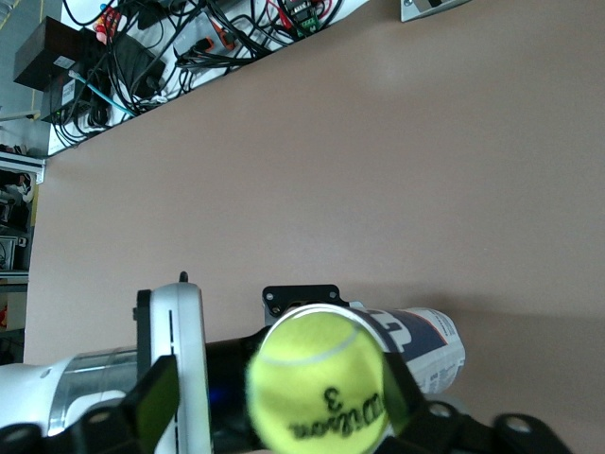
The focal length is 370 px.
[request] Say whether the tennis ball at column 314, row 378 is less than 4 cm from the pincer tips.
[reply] Yes
